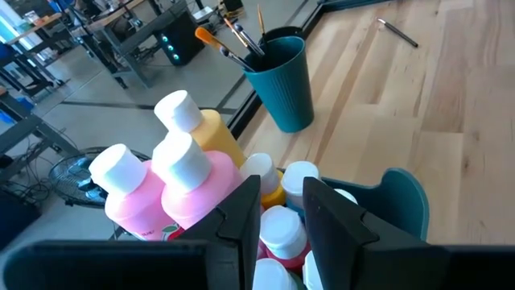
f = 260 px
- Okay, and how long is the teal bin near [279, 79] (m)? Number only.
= 0.122
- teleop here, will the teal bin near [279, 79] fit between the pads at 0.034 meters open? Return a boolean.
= false
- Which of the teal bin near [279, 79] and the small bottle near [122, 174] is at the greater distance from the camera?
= teal bin
